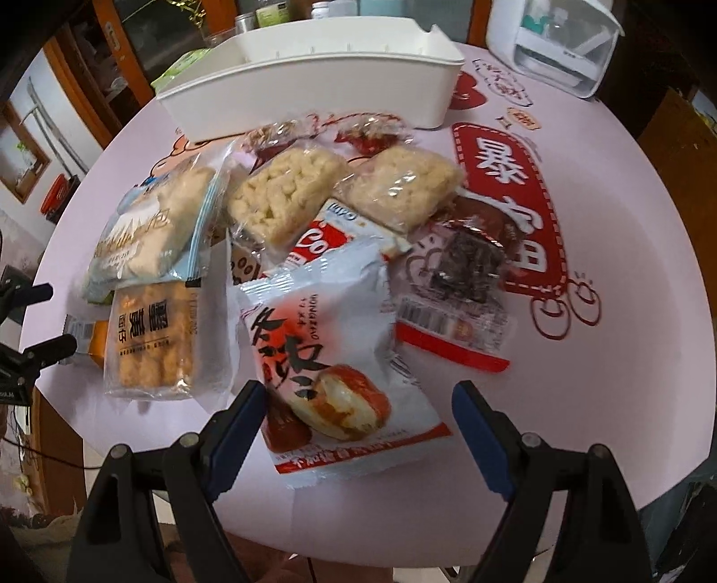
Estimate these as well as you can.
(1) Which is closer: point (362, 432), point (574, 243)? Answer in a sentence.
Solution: Between point (362, 432) and point (574, 243), the lens is nearest to point (362, 432).
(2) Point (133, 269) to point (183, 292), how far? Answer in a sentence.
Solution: Between point (133, 269) and point (183, 292), the distance is 4.4 cm.
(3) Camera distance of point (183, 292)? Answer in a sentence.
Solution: The z-distance from the camera to point (183, 292) is 12.8 cm.
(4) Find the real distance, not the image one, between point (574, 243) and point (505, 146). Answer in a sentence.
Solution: The 3D distance between point (574, 243) and point (505, 146) comes to 12.6 cm.
